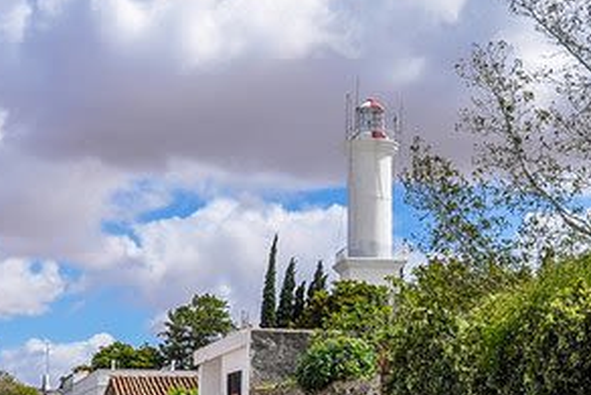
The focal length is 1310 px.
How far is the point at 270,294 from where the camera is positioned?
205 feet

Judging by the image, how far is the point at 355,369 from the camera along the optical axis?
937 inches

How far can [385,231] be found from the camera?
45.3 meters

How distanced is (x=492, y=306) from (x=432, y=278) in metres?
1.90

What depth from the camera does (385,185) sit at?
4574 cm

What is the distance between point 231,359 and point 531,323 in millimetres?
18662

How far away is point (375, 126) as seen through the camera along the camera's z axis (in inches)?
1815

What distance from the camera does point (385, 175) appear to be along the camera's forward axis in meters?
45.9

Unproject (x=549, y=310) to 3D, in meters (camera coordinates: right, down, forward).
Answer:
(2.76, 1.23, 14.04)

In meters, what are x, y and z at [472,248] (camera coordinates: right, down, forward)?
(2.49, 0.71, 18.35)

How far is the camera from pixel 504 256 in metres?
18.2

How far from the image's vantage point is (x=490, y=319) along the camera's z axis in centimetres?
1626

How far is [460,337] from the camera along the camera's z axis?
56.1 ft

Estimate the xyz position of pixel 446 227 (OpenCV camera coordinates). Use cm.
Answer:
(213, 42, 1848)
